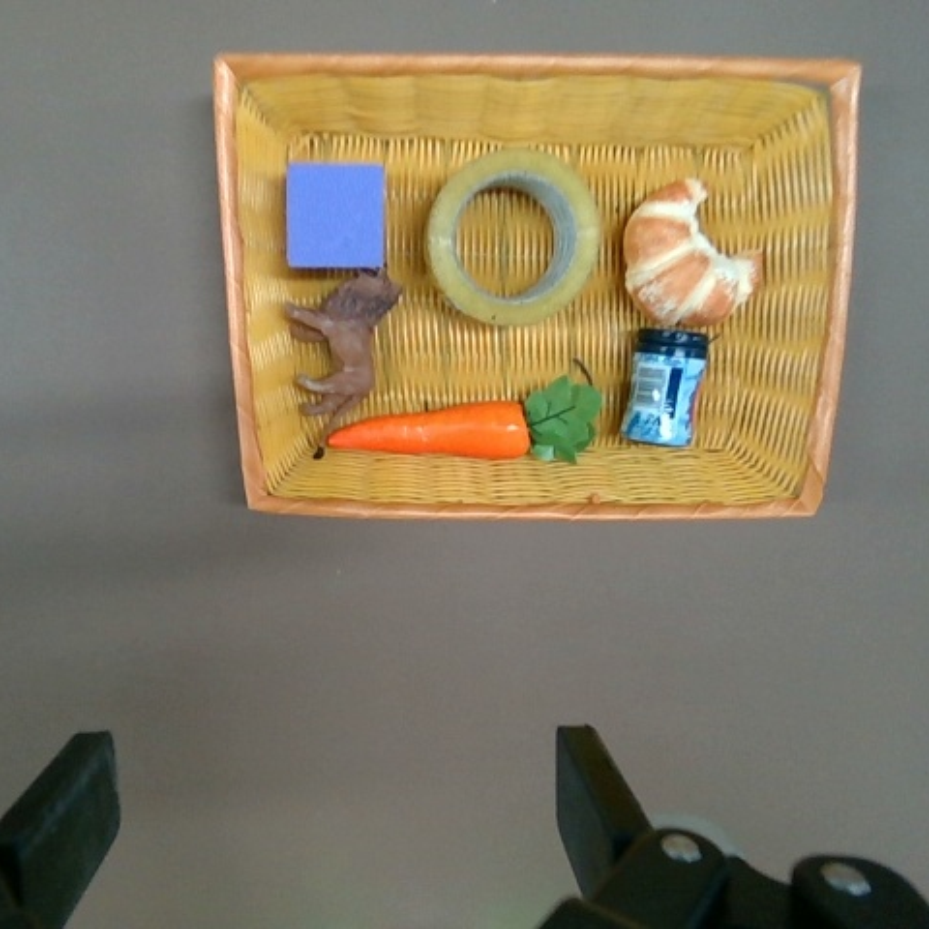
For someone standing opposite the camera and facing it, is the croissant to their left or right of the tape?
Left

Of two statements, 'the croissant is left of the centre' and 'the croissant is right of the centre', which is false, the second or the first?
The first

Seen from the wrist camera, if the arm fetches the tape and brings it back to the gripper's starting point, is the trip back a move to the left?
Yes

